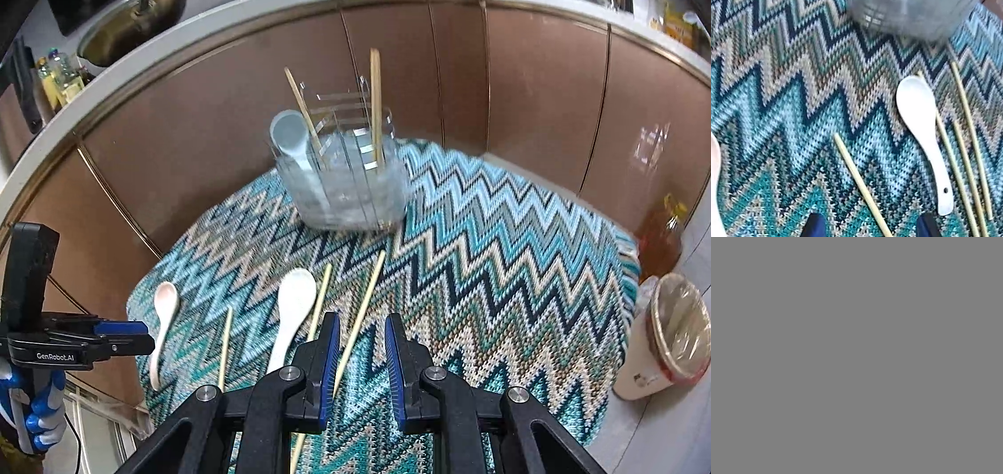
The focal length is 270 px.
range to the surface at column 915, row 124 (millimeters)	244
the white spoon at pixel column 924, row 136 depth (millimeters)	242
deeper of the surface at column 996, row 76 and the surface at column 809, row 105	surface at column 996, row 76
